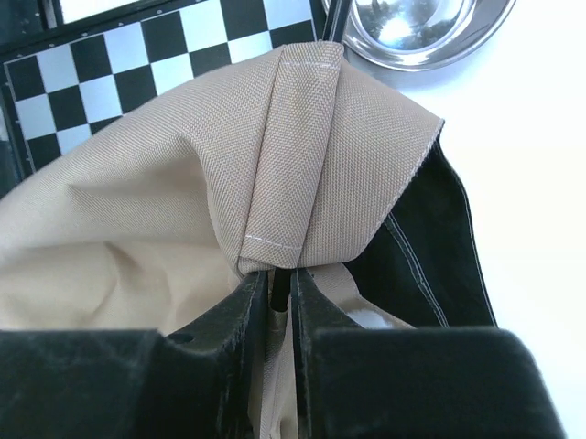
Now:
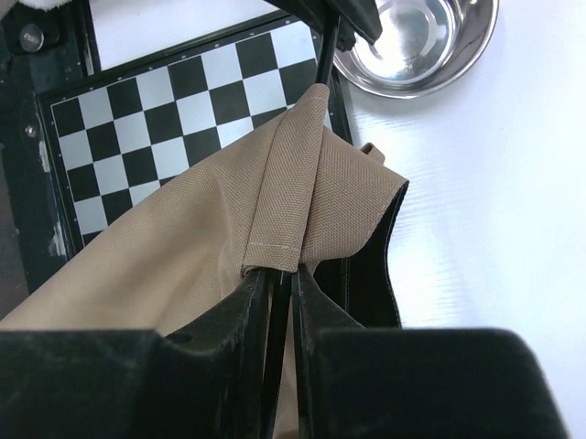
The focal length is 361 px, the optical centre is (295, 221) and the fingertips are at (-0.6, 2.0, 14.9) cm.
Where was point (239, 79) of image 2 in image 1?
[223, 41]
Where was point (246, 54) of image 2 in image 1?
[232, 12]
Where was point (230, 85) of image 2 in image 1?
[213, 48]
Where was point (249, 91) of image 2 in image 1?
[234, 55]
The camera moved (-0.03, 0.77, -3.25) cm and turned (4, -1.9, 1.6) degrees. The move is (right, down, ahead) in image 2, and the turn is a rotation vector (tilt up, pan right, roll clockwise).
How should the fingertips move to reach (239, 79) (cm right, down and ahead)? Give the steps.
In image 1: (223, 41)
Lens distortion: small
Without the rotation = (223, 41) rotated by (-4, 1.9, -1.6) degrees = (233, 74)
Disparity in x = 233 - 239 = -6 px, too small to triangulate
Estimated depth ≈ 34.0 cm
Right of the camera = (x - centre x) * depth / focal length = (239 - 295) * 34.0 / 361 = -5.3 cm
Down from the camera = (y - centre y) * depth / focal length = (79 - 221) * 34.0 / 361 = -13.4 cm
Offset = (right, down, depth) - fingertips = (-5.3, -13.4, 34.0) - (-0.6, 2.0, 14.9) = (-4.7, -15.4, 19.1) cm
Would closing now pinch that exact spot? no
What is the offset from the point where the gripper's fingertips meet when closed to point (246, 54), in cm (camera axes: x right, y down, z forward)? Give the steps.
In image 1: (232, 12)
Lens distortion: small
Without the rotation = (232, 12) rotated by (-4, 1.9, -1.6) degrees = (241, 47)
Disparity in y = 47 - 54 = -7 px, too small to triangulate
Estimated depth ≈ 33.7 cm
Right of the camera = (x - centre x) * depth / focal length = (246 - 295) * 33.7 / 361 = -4.6 cm
Down from the camera = (y - centre y) * depth / focal length = (54 - 221) * 33.7 / 361 = -15.6 cm
Offset = (right, down, depth) - fingertips = (-4.6, -15.6, 33.7) - (-0.6, 2.0, 14.9) = (-4.0, -17.6, 18.8) cm
Would closing now pinch that exact spot? no
